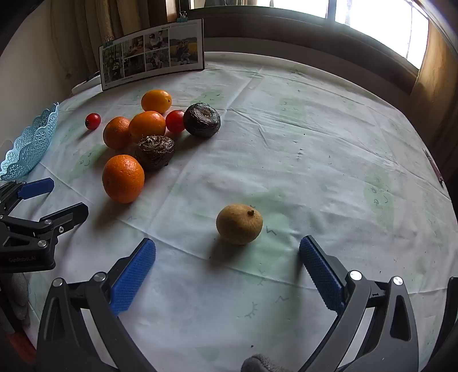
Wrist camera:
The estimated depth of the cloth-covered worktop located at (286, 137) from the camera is 17.8 centimetres.
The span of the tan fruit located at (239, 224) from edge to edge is 2.8 centimetres.
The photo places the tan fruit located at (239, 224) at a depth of 9.9 centimetres.
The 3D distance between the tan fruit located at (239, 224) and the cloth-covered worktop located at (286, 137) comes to 12.3 centimetres.
